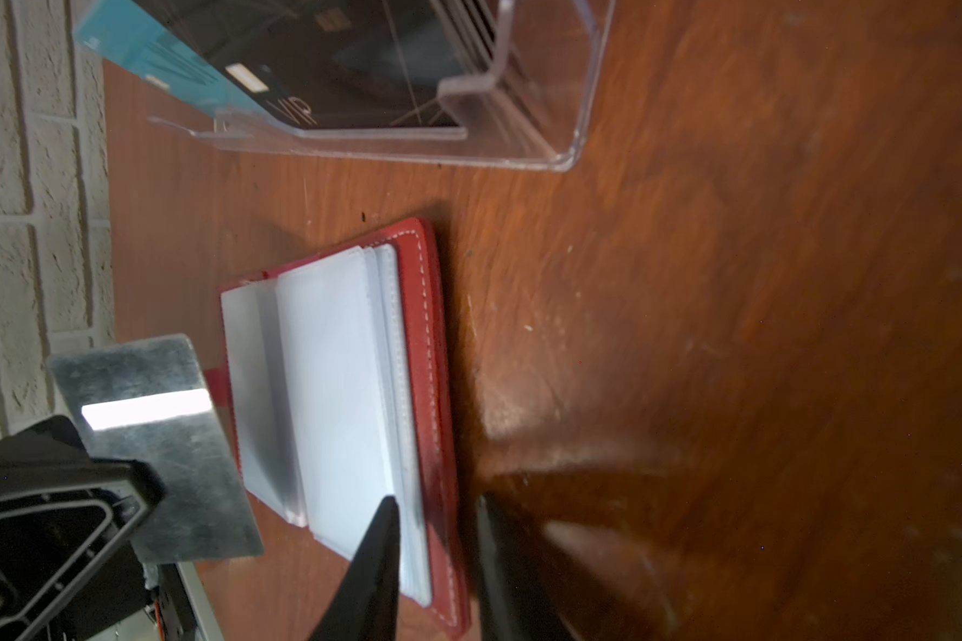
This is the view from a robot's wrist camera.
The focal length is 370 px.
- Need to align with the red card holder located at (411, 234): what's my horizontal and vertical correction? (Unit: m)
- 0.006 meters left / 0.060 meters up.
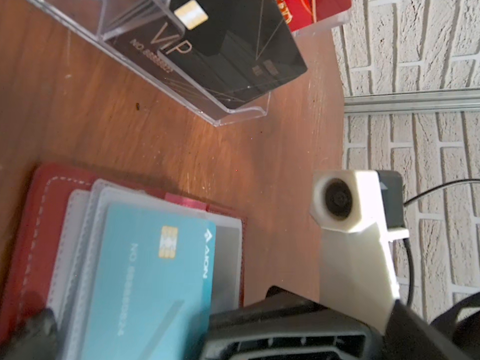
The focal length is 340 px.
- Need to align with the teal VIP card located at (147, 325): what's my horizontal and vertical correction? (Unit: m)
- 0.026 meters left / 0.023 meters down.
